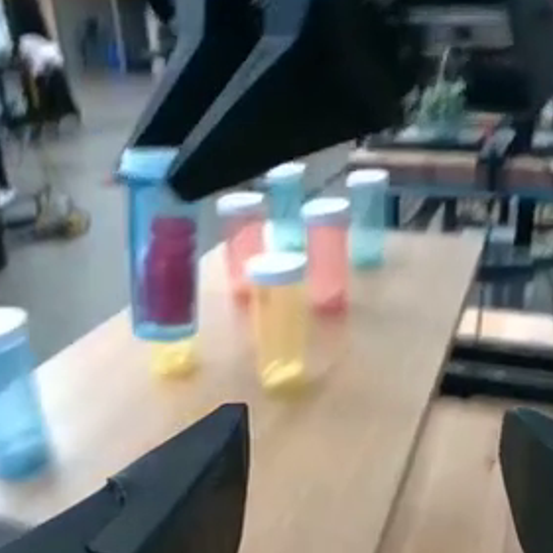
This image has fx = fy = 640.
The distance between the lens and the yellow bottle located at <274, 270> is 26.9cm.
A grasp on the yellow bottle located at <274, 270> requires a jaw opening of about 2.4cm.
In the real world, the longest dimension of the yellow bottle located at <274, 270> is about 6.3cm.
